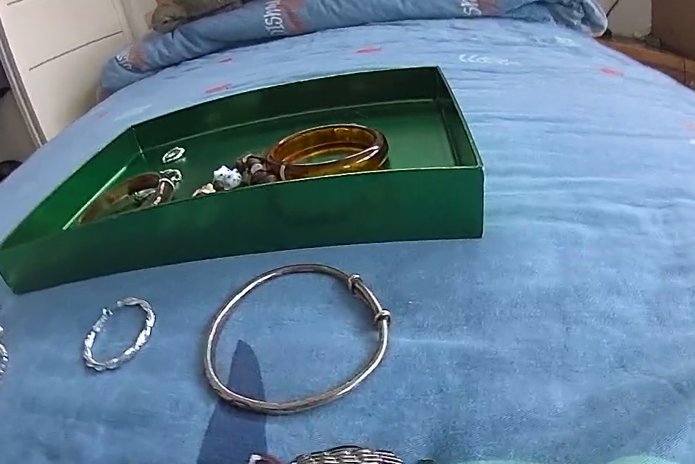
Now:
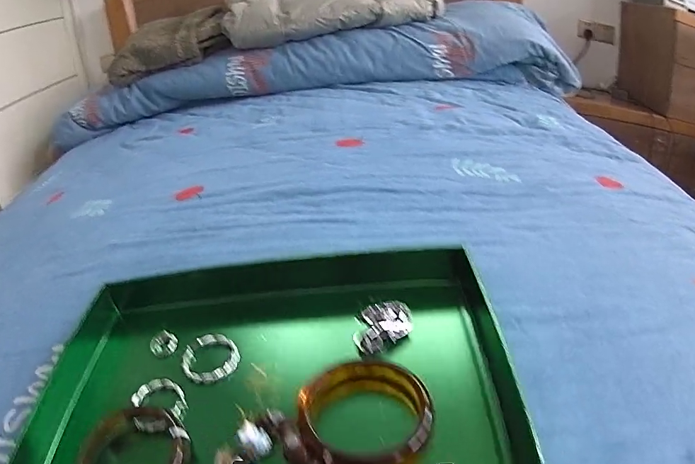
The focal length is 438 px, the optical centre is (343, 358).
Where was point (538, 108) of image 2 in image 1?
[559, 35]
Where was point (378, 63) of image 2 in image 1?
[408, 2]
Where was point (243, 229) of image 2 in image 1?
hidden
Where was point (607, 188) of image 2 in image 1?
[608, 74]
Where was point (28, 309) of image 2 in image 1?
[65, 172]
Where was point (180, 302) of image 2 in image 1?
[194, 134]
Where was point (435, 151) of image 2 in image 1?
[446, 51]
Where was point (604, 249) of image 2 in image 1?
[591, 97]
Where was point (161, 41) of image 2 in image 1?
out of view
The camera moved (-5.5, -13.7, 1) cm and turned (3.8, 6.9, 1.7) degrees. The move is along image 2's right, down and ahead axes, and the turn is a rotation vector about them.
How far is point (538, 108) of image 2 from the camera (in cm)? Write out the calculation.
Match in image 1: (559, 35)
Lens distortion: too large to triangulate
Depth ~ 79.0 cm
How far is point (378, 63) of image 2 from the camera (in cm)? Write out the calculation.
Match in image 1: (408, 2)
Lens distortion: too large to triangulate
Depth ~ 94.1 cm
